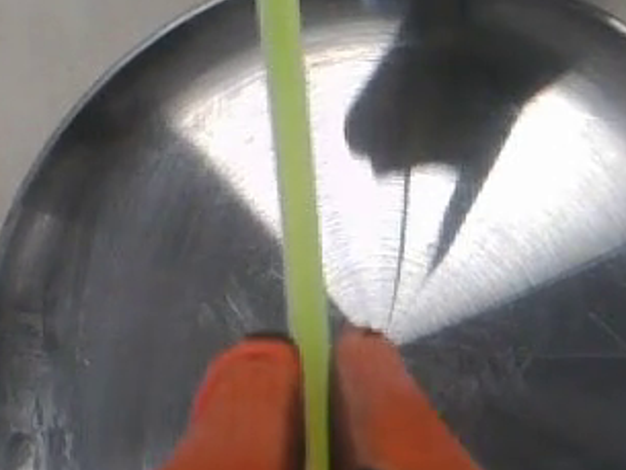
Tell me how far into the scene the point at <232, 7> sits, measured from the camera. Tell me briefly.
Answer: Estimated at 33.5 centimetres.
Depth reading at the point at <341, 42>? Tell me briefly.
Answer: Somewhere near 34.0 centimetres.
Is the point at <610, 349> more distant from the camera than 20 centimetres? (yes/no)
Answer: yes
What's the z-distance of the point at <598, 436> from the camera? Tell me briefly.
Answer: Close to 32.0 centimetres.
